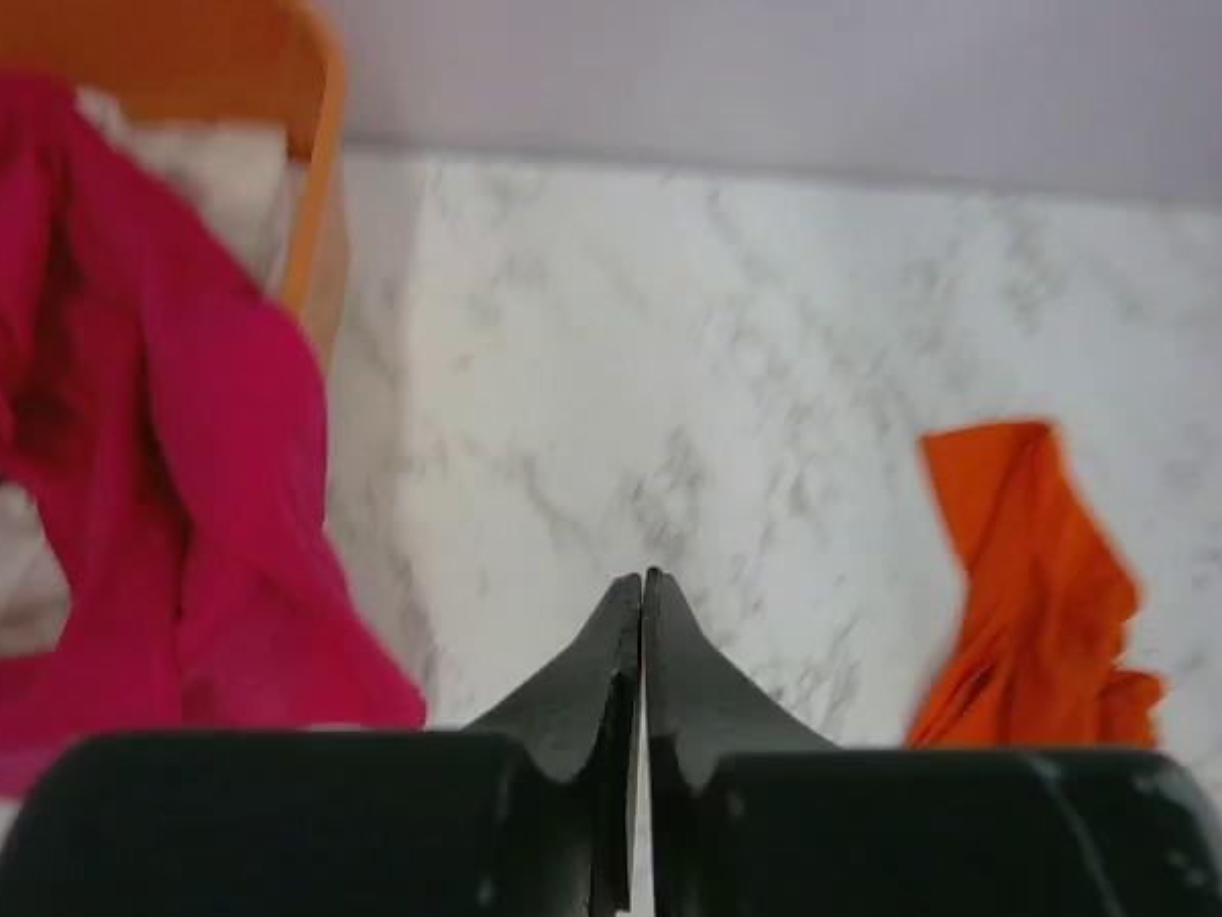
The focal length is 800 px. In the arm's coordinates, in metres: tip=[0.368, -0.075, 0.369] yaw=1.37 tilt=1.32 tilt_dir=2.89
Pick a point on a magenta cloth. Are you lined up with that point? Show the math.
Magenta cloth: at (155, 396)
Where the gripper would land if lowered straight down: (528, 773)
Error right in the picture: about -0.177 m
Error up in the picture: about 0.133 m
Picture right, in the arm's axes = (cos(yaw), sin(yaw)) = (cos(1.37), sin(1.37)) = (0.199, 0.980)
Picture up, in the arm's axes = (-sin(yaw), cos(yaw)) = (-0.980, 0.199)
Move = error right * picture right + error up * picture up = -0.177 * (0.199, 0.980) + 0.133 * (-0.980, 0.199) = (-0.166, -0.147) m
Goal = tip + move = (0.368, -0.075) + (-0.166, -0.147) = (0.202, -0.222) m
Distance to move = sqrt((-0.166)^2 + (-0.147)^2) = 0.222 m
Lined up (within 0.02 m)? 0.222 >= 0.02, so no
